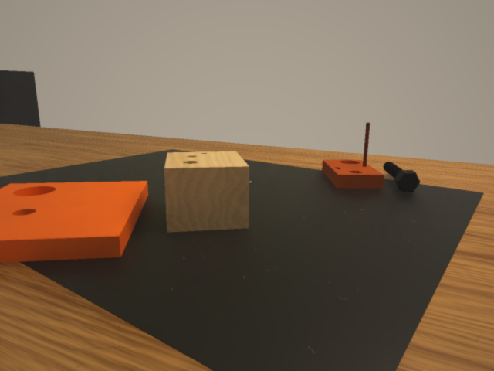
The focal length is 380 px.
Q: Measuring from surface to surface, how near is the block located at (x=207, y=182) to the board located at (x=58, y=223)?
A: 2.8 cm
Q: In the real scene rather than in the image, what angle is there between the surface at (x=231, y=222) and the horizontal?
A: 90°
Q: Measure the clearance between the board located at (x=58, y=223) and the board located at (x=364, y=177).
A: 23.7 cm
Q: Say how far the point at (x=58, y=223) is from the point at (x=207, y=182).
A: 12.4 cm
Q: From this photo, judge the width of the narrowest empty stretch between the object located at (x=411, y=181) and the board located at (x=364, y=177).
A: 1.3 cm
